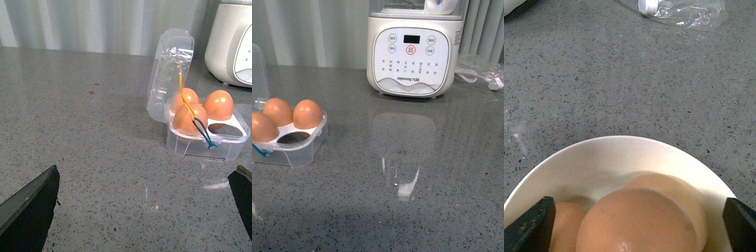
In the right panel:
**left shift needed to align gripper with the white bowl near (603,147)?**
yes

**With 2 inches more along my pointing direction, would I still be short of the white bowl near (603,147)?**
no

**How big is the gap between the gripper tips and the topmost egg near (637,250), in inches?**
1.3 inches

